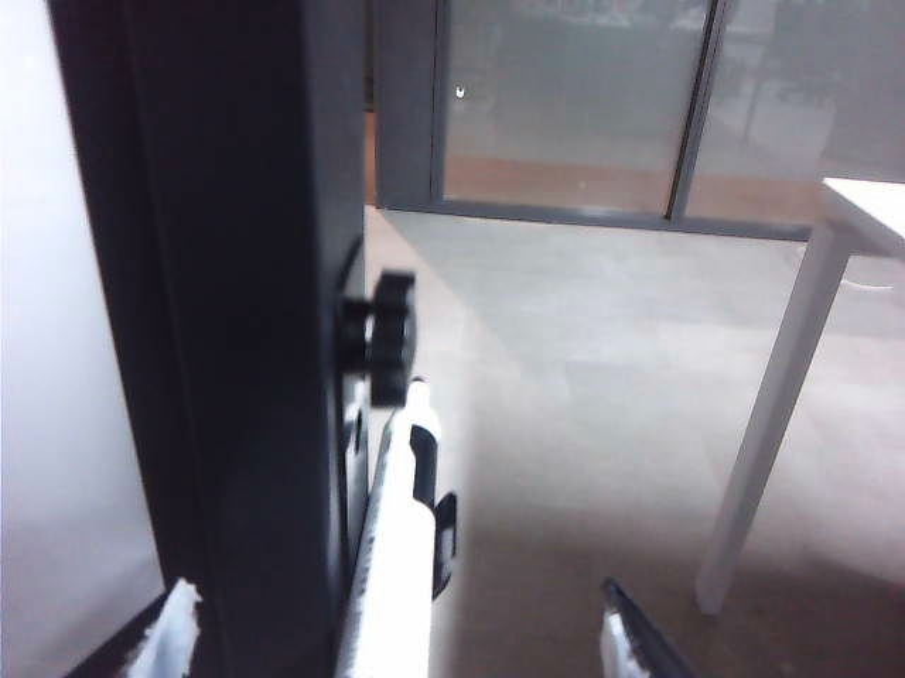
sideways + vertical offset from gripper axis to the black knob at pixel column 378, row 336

left: 0.6 cm / up: 2.2 cm

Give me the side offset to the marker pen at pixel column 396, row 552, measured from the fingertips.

left: 0.6 cm

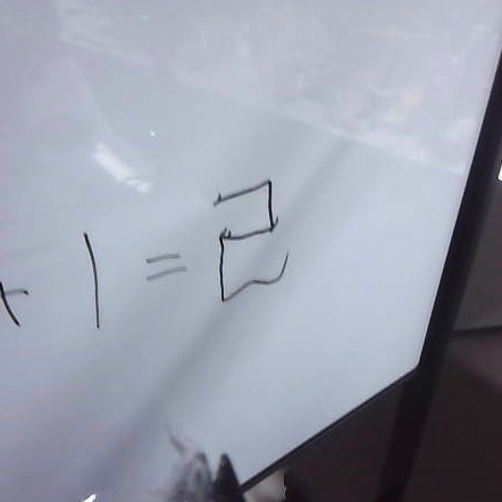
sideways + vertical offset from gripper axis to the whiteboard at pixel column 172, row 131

left: 4.6 cm / up: 0.0 cm

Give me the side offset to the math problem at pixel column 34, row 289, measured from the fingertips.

left: 12.4 cm

